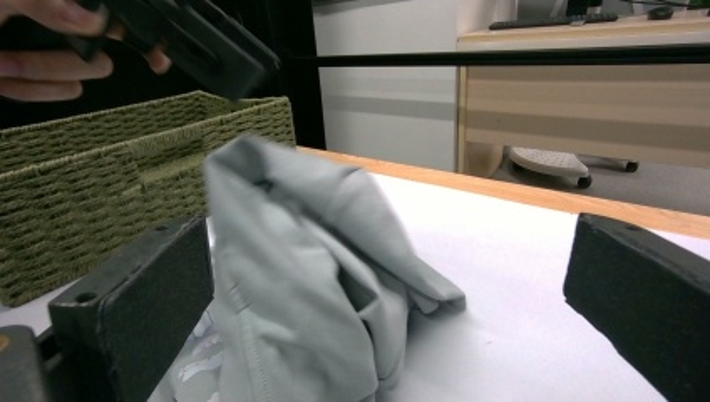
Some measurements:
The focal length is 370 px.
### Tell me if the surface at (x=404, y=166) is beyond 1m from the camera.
no

